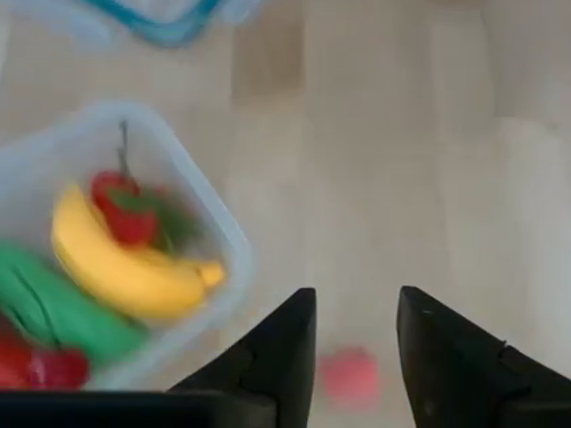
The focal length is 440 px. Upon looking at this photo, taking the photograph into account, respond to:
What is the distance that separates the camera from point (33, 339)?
21.3 centimetres

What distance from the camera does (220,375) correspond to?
0.063 m

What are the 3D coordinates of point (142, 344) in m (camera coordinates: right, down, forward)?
(-0.071, 0.065, 0.221)

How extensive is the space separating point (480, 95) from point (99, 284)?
0.278 metres

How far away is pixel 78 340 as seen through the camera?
0.698 feet

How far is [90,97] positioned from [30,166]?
0.184 feet

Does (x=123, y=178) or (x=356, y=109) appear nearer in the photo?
(x=123, y=178)

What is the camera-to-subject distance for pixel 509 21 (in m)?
0.339

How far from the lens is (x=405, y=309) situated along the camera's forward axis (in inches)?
3.62

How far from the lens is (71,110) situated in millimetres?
282

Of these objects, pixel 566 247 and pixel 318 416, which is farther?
pixel 566 247

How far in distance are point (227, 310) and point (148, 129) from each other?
0.401 ft

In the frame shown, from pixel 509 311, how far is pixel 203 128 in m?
0.225

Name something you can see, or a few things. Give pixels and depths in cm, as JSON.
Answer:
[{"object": "small pink ball", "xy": [351, 379], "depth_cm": 22.4}, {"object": "yellow banana", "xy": [131, 268], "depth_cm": 22.0}, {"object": "tub", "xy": [226, 239], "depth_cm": 26.1}]

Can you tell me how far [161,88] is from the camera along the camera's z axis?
292mm

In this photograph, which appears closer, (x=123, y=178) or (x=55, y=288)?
(x=55, y=288)

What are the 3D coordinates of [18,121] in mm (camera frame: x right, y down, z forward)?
(-159, -55, 277)

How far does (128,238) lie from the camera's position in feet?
0.730
